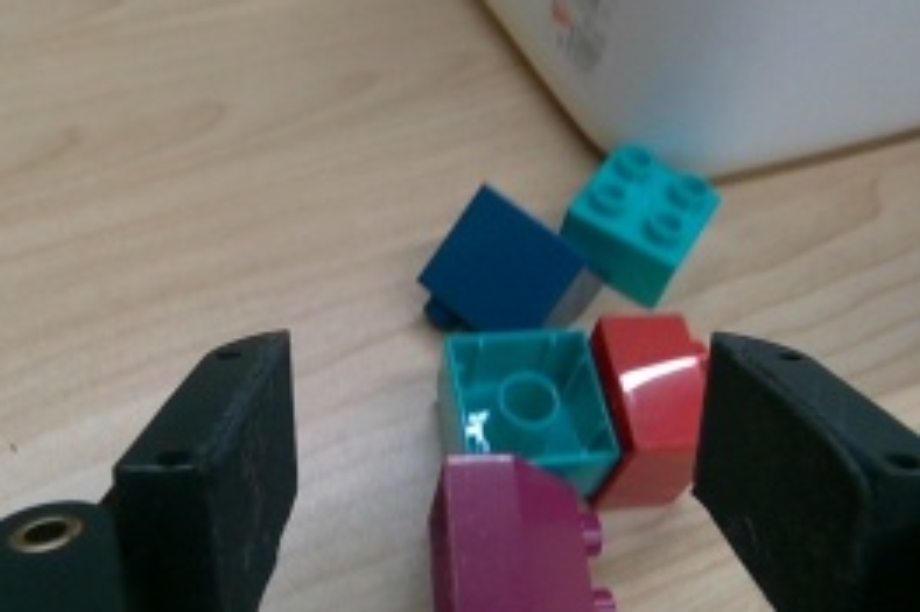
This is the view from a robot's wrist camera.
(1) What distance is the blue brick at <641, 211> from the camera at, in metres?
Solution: 0.196 metres
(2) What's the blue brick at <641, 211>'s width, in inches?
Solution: 1.2 inches
